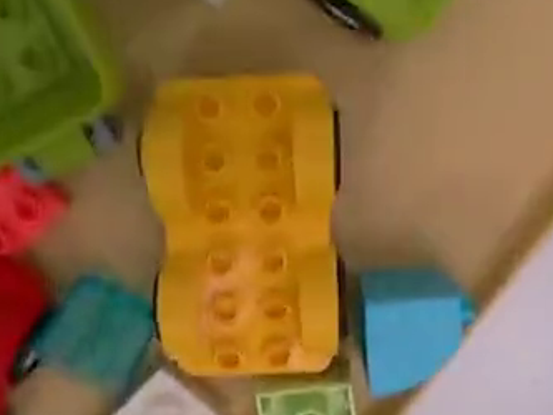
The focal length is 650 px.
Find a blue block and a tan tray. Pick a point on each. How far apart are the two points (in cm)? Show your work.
Blue block: pixel (417, 312), depth ~ 20.2 cm
Tan tray: pixel (475, 125), depth ~ 21.8 cm
Gap in the image plane ~ 6.6 cm
Depth gap = 21.8 - 20.2 = 1.6 cm
Total distance = sqrt(gap in the image plane**2 + depth gap**2) = sqrt(6.6**2 + 1.6**2) = 6.8 cm
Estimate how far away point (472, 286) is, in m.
0.231
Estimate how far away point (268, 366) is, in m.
0.213
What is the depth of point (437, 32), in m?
0.211
